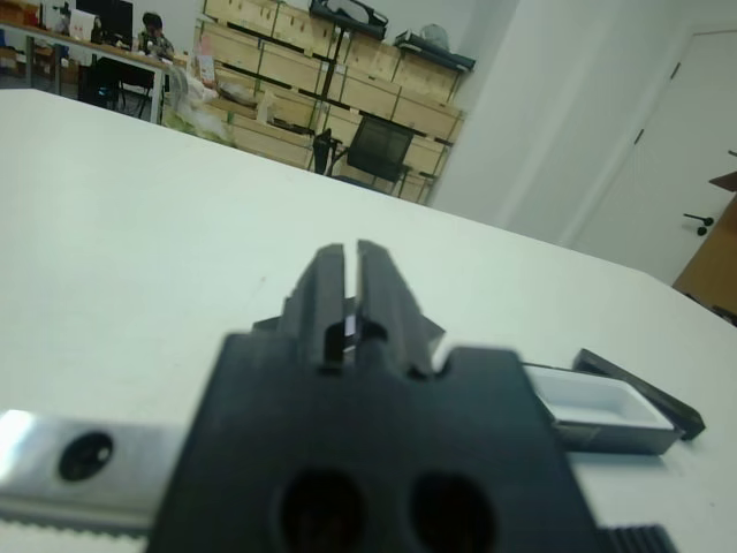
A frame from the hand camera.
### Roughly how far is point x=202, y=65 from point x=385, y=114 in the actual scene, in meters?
1.406 meters.

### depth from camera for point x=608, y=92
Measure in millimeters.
2448 millimeters.

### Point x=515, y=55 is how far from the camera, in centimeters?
237.9 centimeters.

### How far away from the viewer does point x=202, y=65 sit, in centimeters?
245.9 centimeters.

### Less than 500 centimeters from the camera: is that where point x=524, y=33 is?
Yep.

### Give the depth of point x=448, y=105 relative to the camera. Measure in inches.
106.8 inches.

